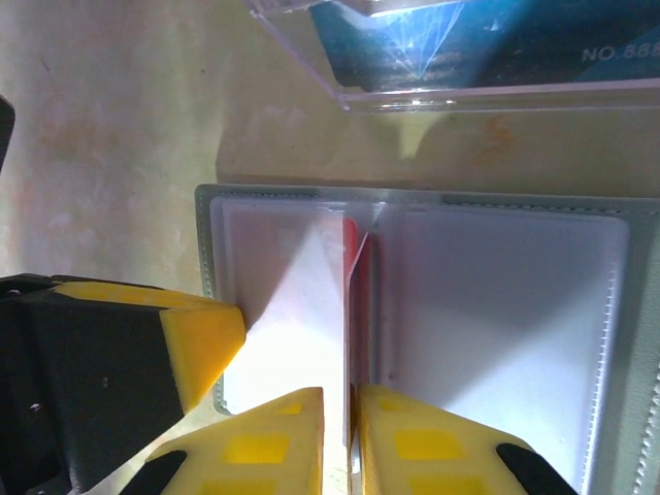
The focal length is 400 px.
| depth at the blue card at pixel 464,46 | 9.1 centimetres. |
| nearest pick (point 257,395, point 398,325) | Point 398,325. |
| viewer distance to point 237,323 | 15.5 centimetres. |
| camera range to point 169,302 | 13.8 centimetres. |
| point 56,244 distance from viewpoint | 25.1 centimetres. |
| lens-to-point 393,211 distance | 12.8 centimetres. |
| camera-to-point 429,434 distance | 6.9 centimetres. |
